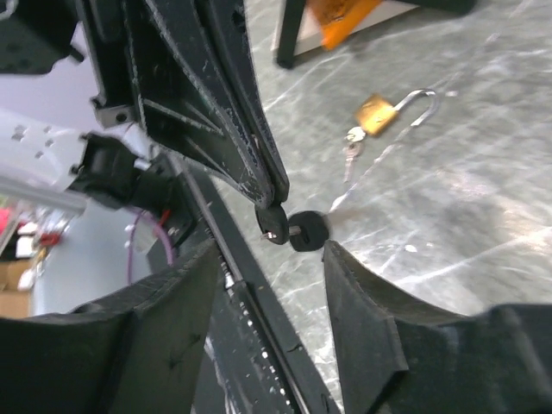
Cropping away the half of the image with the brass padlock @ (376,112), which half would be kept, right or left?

left

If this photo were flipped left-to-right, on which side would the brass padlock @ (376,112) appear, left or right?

left

